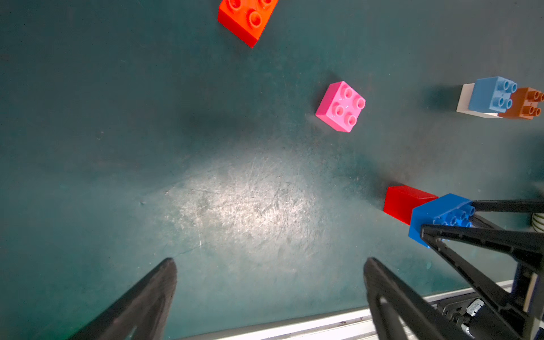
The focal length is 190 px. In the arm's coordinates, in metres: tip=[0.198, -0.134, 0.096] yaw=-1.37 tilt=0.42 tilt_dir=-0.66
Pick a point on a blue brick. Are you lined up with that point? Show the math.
Blue brick: pixel (450, 210)
Where the gripper would land: (239, 206)
Error right in the image ≈ 0.185 m
Error up in the image ≈ -0.006 m
Image right, in the arm's axes = (cos(yaw), sin(yaw)) = (cos(-1.37), sin(-1.37)) = (0.199, -0.980)
Image up, in the arm's axes = (-sin(yaw), cos(yaw)) = (0.980, 0.199)
Move = error right · image right + error up · image up = 0.185 · (0.199, -0.980) + (-0.006) · (0.980, 0.199) = (0.031, -0.182) m
Target = tip + move = (0.198, -0.134) + (0.031, -0.182) = (0.229, -0.316) m
Length of the move = √(0.031² + (-0.182)²) = 0.185 m
Lined up (within 0.02 m)? 0.185 ≥ 0.02, so no
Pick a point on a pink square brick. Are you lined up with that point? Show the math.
Pink square brick: pixel (342, 104)
Where the gripper would land: (239, 206)
Error right in the image ≈ 0.090 m
Error up in the image ≈ 0.084 m
Image right, in the arm's axes = (cos(yaw), sin(yaw)) = (cos(-1.37), sin(-1.37)) = (0.199, -0.980)
Image up, in the arm's axes = (-sin(yaw), cos(yaw)) = (0.980, 0.199)
Move = error right · image right + error up · image up = 0.090 · (0.199, -0.980) + 0.084 · (0.980, 0.199) = (0.100, -0.071) m
Target = tip + move = (0.198, -0.134) + (0.100, -0.071) = (0.298, -0.205) m
Length of the move = √(0.100² + (-0.071)²) = 0.123 m
Lined up (within 0.02 m)? 0.123 ≥ 0.02, so no
